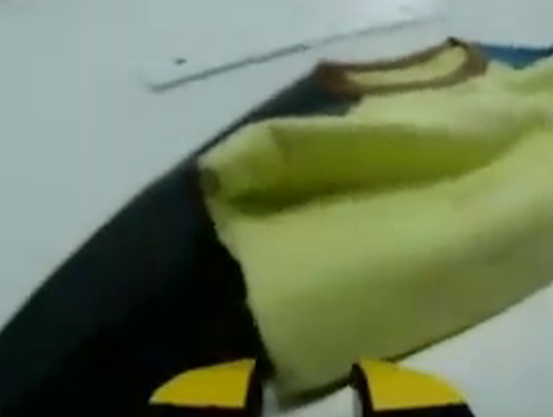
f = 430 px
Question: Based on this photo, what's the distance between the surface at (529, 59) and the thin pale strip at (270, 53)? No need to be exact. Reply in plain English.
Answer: Somewhere around 0.21 m.

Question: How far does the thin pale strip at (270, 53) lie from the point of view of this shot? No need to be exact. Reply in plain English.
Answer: That's 0.31 m.

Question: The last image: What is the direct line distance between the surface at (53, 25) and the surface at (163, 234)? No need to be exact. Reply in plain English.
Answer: Best guess: 0.40 m.

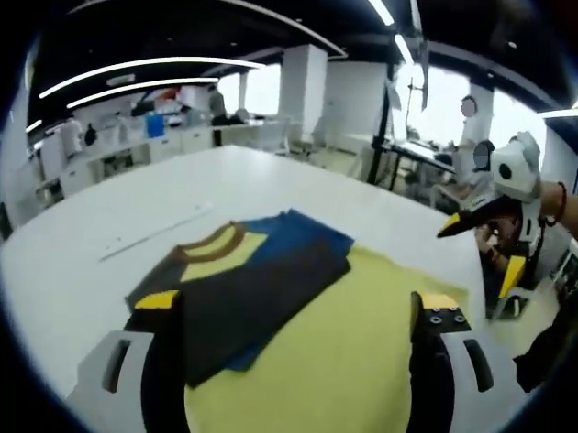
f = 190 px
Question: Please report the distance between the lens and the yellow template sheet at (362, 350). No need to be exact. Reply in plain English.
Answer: It's about 0.17 m away.

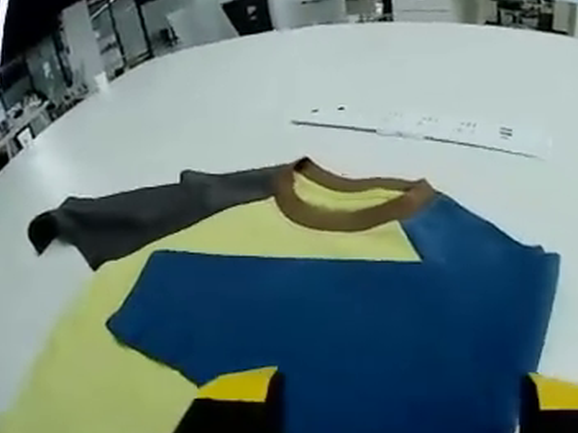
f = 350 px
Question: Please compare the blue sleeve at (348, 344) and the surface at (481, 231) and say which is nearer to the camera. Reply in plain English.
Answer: Going with the blue sleeve at (348, 344).

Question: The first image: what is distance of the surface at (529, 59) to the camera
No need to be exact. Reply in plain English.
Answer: About 0.29 m from the camera.

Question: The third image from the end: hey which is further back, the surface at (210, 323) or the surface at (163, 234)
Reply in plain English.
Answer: The surface at (163, 234) lies farther out.

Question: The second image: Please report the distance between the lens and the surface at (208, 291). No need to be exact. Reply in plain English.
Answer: Roughly 0.22 m.

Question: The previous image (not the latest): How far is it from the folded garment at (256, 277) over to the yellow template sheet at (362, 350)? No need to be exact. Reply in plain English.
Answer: It's about 0.16 m.

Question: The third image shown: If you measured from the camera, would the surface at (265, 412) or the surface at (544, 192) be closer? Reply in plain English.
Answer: The surface at (265, 412).

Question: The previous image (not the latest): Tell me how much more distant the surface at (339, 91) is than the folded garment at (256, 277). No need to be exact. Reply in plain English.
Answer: About 3.76 m further away.

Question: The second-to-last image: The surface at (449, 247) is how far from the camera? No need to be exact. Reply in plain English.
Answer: It's about 0.32 m away.

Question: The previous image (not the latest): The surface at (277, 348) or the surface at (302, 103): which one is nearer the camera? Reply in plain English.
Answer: The surface at (277, 348) is closest.

